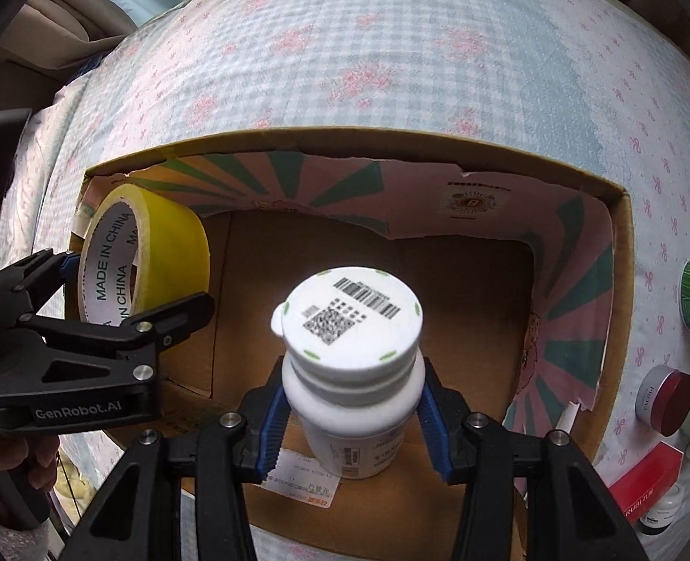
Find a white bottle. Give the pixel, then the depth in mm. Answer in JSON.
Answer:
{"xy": [349, 370], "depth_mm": 70}

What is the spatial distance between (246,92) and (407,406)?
11.18 inches

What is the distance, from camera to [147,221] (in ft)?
0.335

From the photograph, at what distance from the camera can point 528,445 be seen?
0.062 meters

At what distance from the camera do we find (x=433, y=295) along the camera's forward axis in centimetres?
17.1

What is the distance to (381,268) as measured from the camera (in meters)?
0.179

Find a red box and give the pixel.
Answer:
(647, 481)

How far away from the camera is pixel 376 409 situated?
0.082m

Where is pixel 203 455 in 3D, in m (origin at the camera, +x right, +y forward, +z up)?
(-0.037, 0.057, -0.044)

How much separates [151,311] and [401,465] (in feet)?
0.493

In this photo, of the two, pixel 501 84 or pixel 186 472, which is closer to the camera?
pixel 186 472

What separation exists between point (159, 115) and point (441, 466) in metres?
0.411

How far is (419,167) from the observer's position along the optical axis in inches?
3.78

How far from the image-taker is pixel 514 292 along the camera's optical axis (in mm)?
158

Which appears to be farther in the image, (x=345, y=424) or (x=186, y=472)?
(x=345, y=424)

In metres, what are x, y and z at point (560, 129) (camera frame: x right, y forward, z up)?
(0.164, 0.152, 0.119)

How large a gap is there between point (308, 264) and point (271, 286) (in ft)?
0.104

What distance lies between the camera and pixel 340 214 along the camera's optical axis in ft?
0.540

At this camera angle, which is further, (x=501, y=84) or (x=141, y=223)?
(x=501, y=84)
